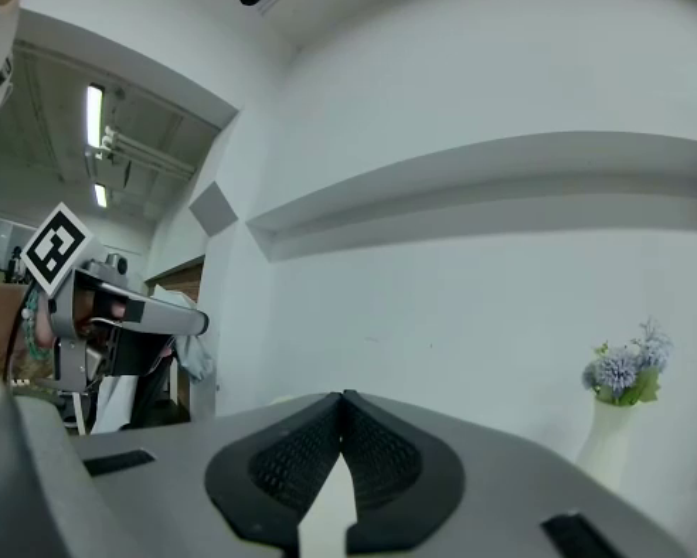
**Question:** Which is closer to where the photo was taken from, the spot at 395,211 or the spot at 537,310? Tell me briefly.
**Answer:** The spot at 537,310, by the look of it.

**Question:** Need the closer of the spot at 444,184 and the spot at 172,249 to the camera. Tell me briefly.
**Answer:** The spot at 444,184 is closest.

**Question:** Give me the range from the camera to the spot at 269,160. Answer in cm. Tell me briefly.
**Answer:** Estimated at 89.7 cm.

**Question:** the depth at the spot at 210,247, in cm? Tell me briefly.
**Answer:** Depth: 104.5 cm.

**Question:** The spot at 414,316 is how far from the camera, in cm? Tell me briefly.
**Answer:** It's roughly 56.4 cm from the lens.

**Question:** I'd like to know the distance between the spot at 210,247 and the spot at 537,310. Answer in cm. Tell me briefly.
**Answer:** Straight line: 137.4 cm.

